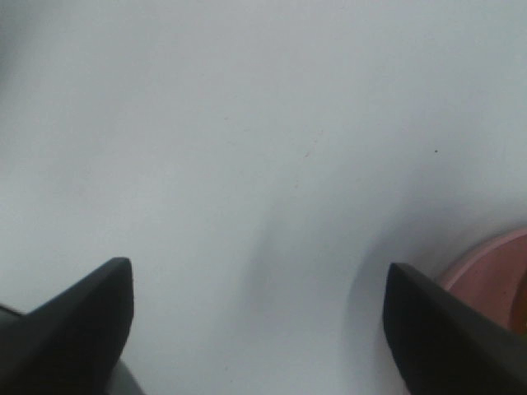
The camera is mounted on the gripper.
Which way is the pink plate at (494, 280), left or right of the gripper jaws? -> Right
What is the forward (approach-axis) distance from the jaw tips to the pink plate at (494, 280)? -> Approx. 10.7 centimetres
